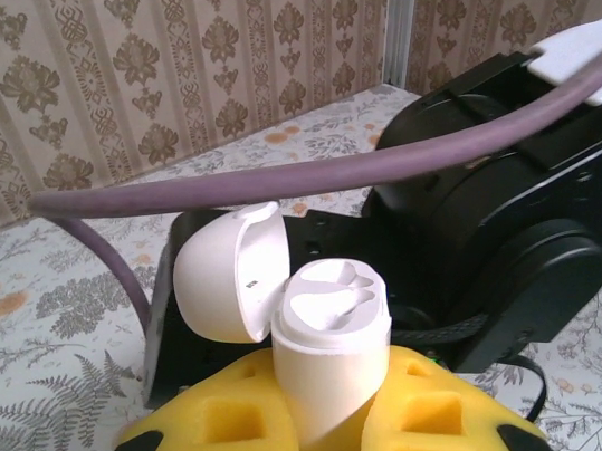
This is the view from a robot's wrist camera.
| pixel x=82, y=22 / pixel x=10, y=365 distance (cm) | 42.4 |
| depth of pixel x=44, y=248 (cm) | 55.8 |
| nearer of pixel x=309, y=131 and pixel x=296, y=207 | pixel x=296, y=207 |
